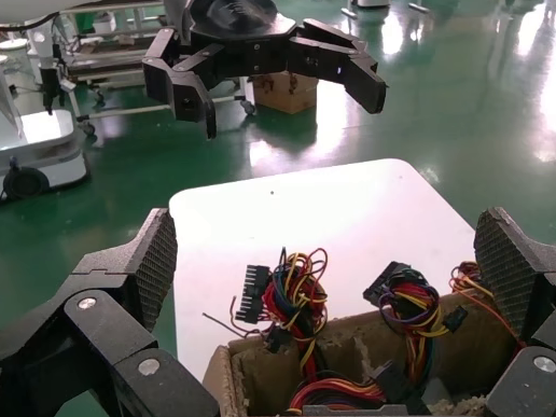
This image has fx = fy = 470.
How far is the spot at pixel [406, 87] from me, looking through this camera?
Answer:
About 126.0in.
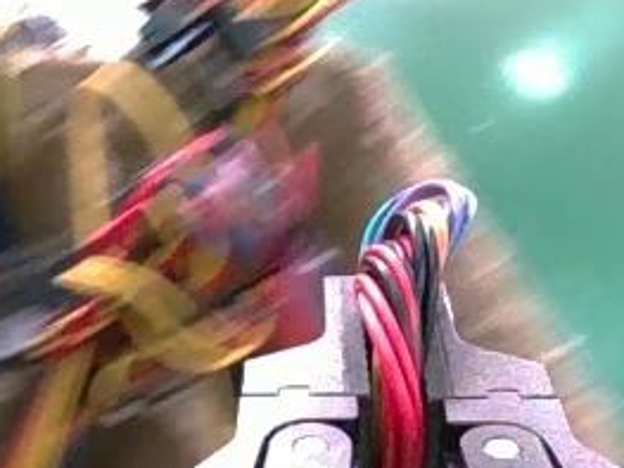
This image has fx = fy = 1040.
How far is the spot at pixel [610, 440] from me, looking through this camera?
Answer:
About 10.9in.
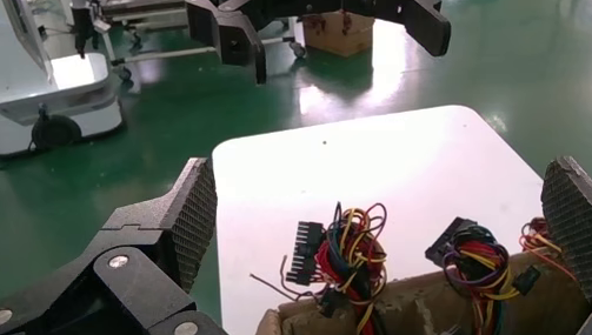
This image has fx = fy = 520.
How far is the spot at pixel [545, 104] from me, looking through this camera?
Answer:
About 91.9in.
